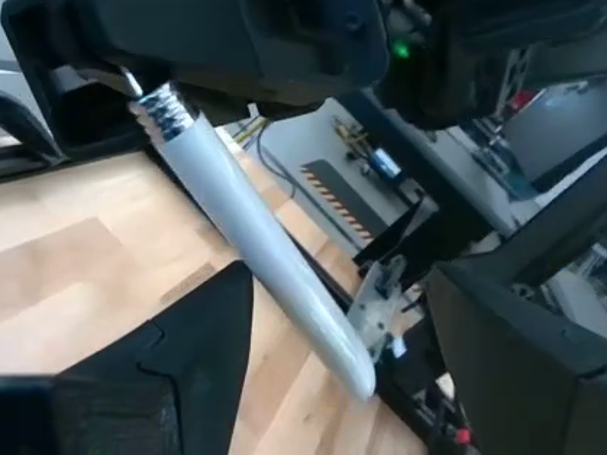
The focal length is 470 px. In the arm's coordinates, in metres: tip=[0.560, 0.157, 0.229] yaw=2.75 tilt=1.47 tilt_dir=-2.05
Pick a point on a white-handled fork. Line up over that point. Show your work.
White-handled fork: at (254, 236)
Where the gripper would land: below the picture
Offset right in the picture ≈ -0.027 m
Offset up in the picture ≈ -0.011 m (as if seen from straight overhead; perspective puts the point's pixel above the landing spot)
Picture right, in the arm's axes = (cos(yaw), sin(yaw)) = (cos(2.75), sin(2.75)) = (-0.924, 0.382)
Picture up, in the arm's axes = (-sin(yaw), cos(yaw)) = (-0.382, -0.924)
Move = offset right × picture right + offset up × picture up = -0.027 × (-0.924, 0.382) + (-0.011) × (-0.382, -0.924) = (0.029, 0.000) m
New position = tip + move = (0.560, 0.157) + (0.029, 0.000) = (0.589, 0.157) m
Length of the move = √(0.029² + 0.000²) = 0.029 m
Lined up before moving (within 0.02 m)? 0.029 ≥ 0.02, so no
